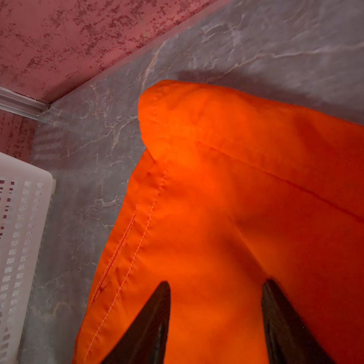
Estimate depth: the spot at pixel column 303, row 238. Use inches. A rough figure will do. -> 3
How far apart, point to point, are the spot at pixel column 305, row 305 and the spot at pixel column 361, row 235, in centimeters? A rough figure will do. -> 4
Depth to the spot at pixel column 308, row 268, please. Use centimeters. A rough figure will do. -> 8
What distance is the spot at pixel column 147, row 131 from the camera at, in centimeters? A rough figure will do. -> 16
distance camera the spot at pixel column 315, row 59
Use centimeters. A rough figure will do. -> 9
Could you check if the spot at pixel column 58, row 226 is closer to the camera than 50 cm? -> Yes.
